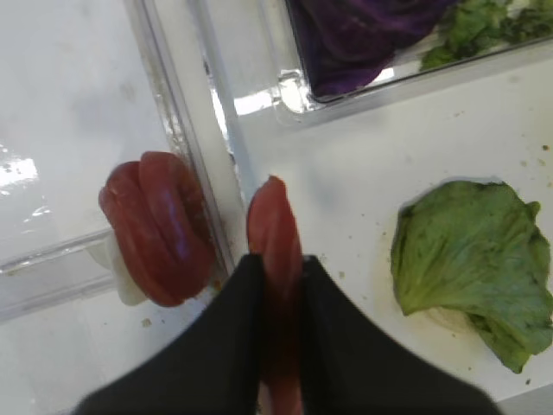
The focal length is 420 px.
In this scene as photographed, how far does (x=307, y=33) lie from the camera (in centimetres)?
24.7

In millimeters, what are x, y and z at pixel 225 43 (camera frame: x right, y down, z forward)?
(-32, -87, 257)

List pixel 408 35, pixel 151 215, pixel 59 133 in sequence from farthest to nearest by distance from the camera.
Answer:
pixel 59 133 > pixel 408 35 > pixel 151 215

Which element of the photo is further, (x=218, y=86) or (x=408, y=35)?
(x=218, y=86)

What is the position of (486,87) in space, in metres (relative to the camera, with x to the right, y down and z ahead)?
(0.130, -0.062, 0.267)

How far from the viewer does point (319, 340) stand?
0.07m

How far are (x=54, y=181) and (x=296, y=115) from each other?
0.15 m

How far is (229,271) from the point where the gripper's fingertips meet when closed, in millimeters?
152

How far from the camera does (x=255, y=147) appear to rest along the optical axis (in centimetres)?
26.2

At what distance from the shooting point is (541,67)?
0.880 ft

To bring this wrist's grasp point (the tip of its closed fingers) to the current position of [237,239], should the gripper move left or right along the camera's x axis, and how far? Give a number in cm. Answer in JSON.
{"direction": "left", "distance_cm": 2.7}

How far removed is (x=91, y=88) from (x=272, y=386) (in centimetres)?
21.4

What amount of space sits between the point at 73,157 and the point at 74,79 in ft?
0.15

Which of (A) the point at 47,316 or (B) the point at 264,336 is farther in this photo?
(A) the point at 47,316

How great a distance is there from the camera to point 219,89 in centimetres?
25.8

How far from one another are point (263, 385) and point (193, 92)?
7.48 inches

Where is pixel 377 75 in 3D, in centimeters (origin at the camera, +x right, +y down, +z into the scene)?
(6.0, -6.7, 25.6)

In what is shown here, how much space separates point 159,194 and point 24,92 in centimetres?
11.5

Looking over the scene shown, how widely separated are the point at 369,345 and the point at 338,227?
197 millimetres

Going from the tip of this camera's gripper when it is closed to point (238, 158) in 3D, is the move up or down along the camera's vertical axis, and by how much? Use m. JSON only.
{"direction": "up", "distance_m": 0.045}

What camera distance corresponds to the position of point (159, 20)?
0.26 meters

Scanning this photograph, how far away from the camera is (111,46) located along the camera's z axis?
25.5cm

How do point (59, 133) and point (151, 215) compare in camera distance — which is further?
point (59, 133)

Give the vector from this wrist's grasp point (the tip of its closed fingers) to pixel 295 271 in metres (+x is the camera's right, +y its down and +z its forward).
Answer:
(0.004, -0.007, -0.015)

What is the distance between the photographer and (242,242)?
0.27 meters

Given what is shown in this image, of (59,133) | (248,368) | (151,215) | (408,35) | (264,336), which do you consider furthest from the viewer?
(59,133)

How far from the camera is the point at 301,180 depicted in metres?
0.27
